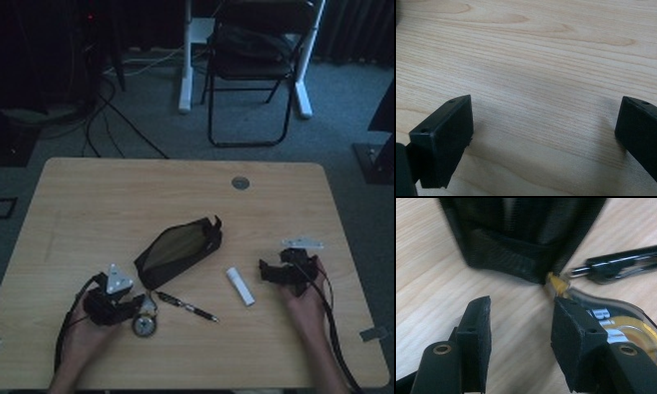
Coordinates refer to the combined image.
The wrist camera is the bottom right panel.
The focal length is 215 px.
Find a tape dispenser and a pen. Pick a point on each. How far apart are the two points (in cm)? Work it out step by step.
Tape dispenser: pixel (638, 338), depth: about 8.4 cm
Pen: pixel (633, 261), depth: about 11.9 cm
Offset across the image: about 4.3 cm
Depth offset = 11.9 - 8.4 = 3.5 cm
Distance = sqrt(offset across the image^2 + depth offset^2) = sqrt(4.3^2 + 3.5^2) = 5.5 cm
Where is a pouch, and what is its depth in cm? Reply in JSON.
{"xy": [519, 233], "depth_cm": 9.4}
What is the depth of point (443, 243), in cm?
13.8
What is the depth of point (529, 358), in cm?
10.6
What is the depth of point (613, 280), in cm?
12.1
